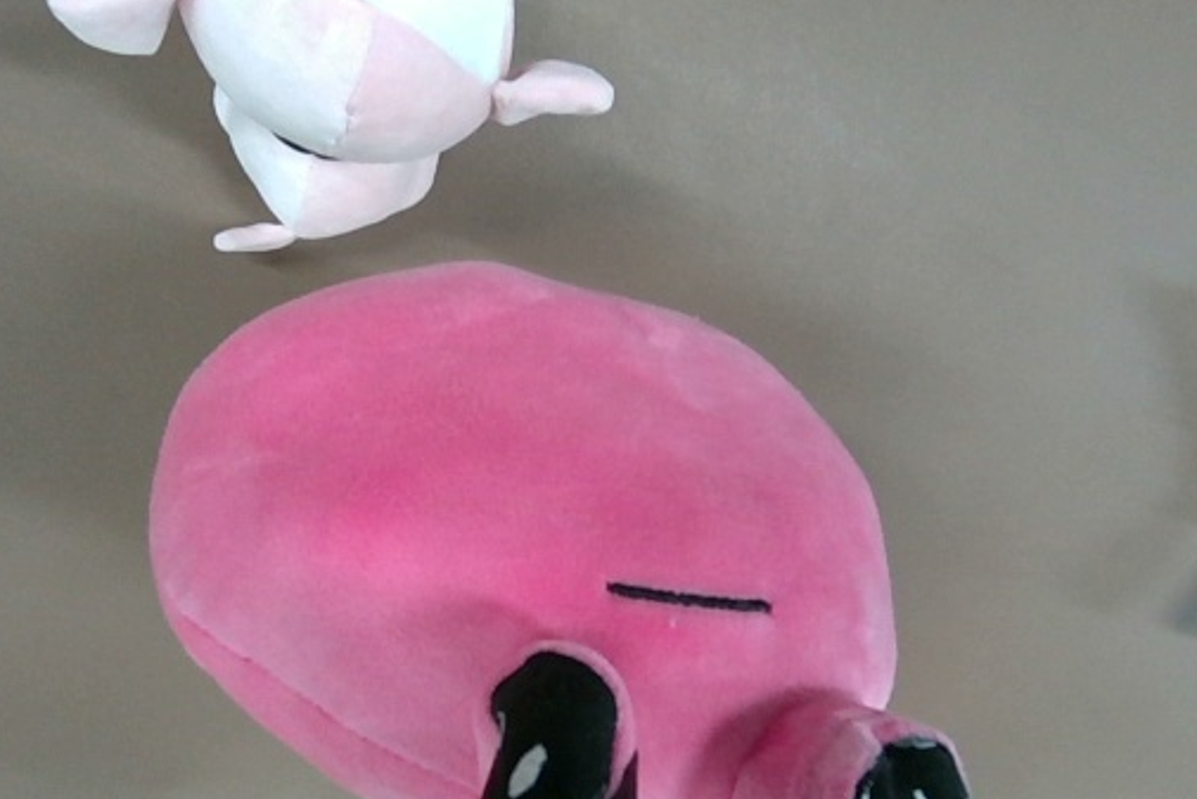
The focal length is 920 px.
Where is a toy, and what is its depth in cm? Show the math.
Position in the image: (501, 529)
Edge pixels: (314, 762), (882, 556)
Size in pixels = sqrt((882 - 314)^2 + (762 - 556)^2) = 604 px
Real size ≈ 12.4 cm
Distance from the camera = focal length * real size / size in pixels = 920 * 12.4 / 604 = 18.9 cm
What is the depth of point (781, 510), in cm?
19.0
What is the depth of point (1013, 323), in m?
0.576
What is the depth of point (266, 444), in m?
0.184
